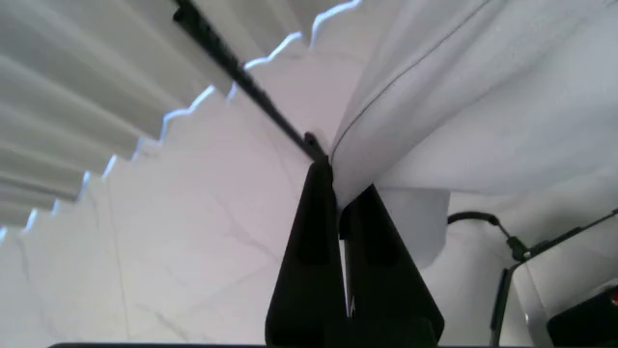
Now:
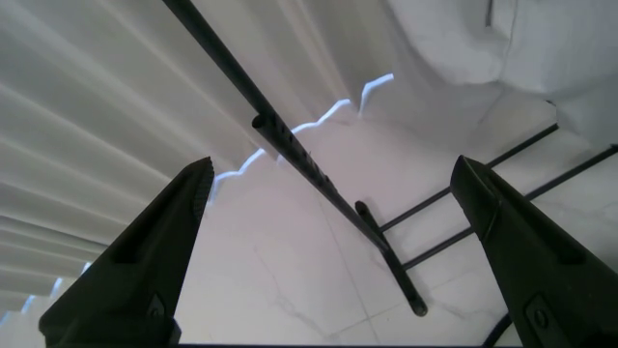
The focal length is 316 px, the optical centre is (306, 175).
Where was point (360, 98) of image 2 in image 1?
[311, 30]
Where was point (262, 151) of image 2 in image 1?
[212, 88]
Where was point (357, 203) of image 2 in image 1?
[307, 134]
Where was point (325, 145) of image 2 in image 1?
[277, 80]
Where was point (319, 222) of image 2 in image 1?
[271, 156]
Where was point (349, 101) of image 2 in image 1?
[300, 34]
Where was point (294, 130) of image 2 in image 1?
[245, 65]
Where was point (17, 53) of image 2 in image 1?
out of view
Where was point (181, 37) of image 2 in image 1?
out of view
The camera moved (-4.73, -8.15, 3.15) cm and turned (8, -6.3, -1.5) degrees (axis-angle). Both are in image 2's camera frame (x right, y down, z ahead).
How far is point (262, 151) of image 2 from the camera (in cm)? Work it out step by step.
Same point in image 1: (212, 88)
Lens distortion: small
Corrected for the turn = (212, 88) rotated by (-8, 6.3, 1.5) degrees = (252, 134)
Parallax in y = 134 − 151 = -17 px
Pixels from centre = 134 − 175 = -41 px
Depth = (focal length × move down − pixels from centre × move ahead) / parallax = (316 × (-8.15) − (-41) × 3.15) / (-17) = (-2575.4 − (-129.15)) / (-17) = -2446.25 / (-17) = 143.9 cm
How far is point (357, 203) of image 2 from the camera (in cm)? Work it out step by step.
Same point in image 1: (307, 134)
Lens distortion: small
Corrected for the turn = (307, 134) rotated by (-8, 6.3, 1.5) degrees = (342, 179)
Parallax in y = 179 − 203 = -24 px
Pixels from centre = 179 − 175 = 4 px
Depth = (focal length × move down − pixels from centre × move ahead) / parallax = (316 × (-8.15) − 4 × 3.15) / (-24) = (-2575.4 − 12.6) / (-24) = -2588 / (-24) = 107.8 cm
